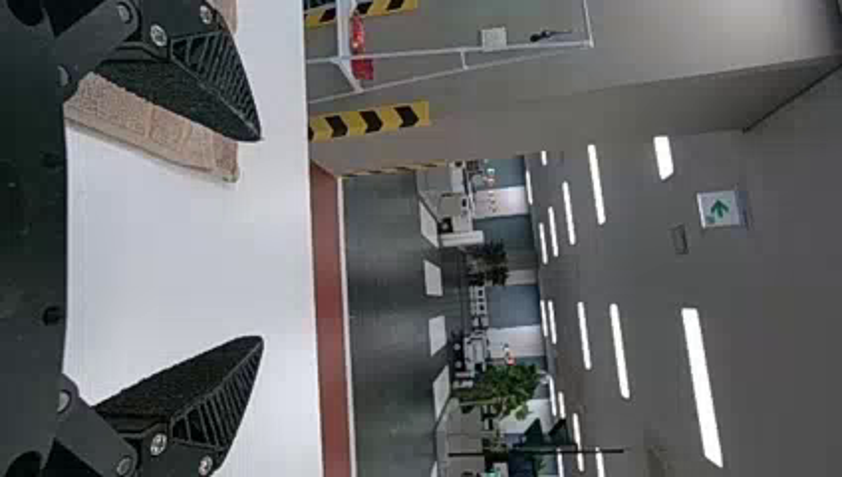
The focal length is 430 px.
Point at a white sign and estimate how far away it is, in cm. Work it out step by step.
Pixel: (719, 211)
Edge pixels: (719, 191), (721, 225)
Size in the image = sqrt((721 - 719)^2 + (225 - 191)^2) = 34 px
Real size: about 21.8 cm
Distance = focal length * real size / size in the image = 430 * 21.8 / 34 = 275.7 cm
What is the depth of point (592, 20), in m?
2.098
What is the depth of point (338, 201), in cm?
315.8
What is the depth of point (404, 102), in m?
2.201
